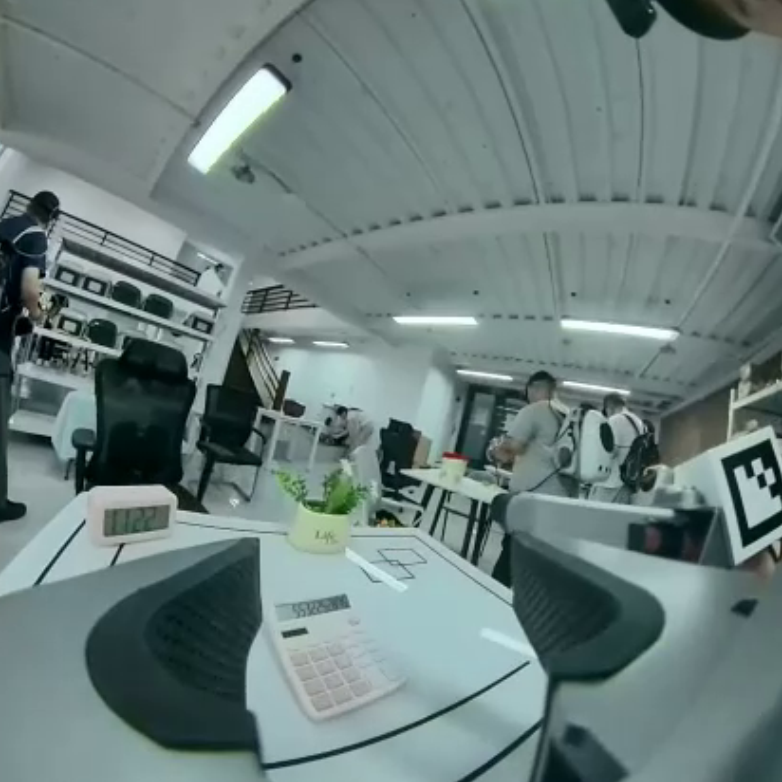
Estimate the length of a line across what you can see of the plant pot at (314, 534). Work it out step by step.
Real span ~ 10.9 cm
Edge pixels: (291, 525), (347, 538)
Apparent span = sqrt((347 - 291)**2 + (538 - 525)**2) = 57 px
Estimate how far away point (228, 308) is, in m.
3.17
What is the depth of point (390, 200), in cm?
218.5
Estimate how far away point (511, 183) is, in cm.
169.0
